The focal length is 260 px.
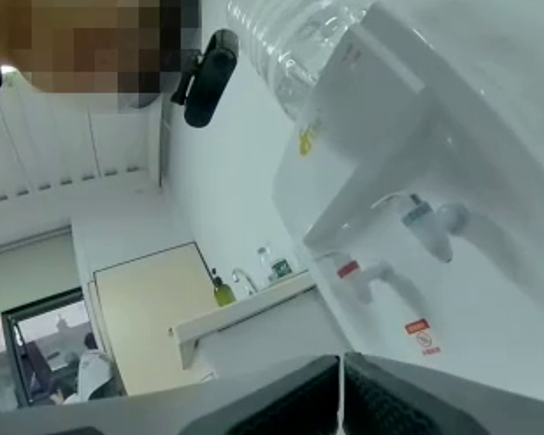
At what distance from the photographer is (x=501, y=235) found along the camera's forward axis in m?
0.158

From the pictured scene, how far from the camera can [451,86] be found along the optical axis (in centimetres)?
15.0

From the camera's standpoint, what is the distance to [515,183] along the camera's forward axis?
0.421 feet

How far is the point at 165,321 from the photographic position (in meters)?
2.110

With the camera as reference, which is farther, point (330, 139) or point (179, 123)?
point (179, 123)

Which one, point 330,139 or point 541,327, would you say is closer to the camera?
point 541,327

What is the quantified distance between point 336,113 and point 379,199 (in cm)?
10.0

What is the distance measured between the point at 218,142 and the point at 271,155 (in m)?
0.553

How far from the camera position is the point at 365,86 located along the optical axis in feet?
0.690

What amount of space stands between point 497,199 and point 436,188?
2.26 inches

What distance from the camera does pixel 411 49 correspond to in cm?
16.7

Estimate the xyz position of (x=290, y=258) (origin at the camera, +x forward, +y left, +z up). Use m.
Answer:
(0.966, -0.064, -0.151)

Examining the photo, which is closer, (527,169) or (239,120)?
(527,169)

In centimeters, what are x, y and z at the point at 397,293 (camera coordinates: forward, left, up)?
(26.9, -13.9, -8.8)

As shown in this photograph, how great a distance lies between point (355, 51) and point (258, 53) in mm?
312

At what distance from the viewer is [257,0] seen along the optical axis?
44.4 centimetres

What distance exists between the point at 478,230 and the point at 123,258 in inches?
110.09

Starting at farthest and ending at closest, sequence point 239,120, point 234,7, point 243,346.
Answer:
point 239,120 → point 243,346 → point 234,7

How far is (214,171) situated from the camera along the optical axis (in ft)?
5.002

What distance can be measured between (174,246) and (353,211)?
8.255 feet

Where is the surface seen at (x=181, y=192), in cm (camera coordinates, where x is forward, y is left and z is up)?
(241.6, 81.3, 22.5)

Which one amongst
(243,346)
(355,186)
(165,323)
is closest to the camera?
(355,186)

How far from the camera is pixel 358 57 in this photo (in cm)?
21.0
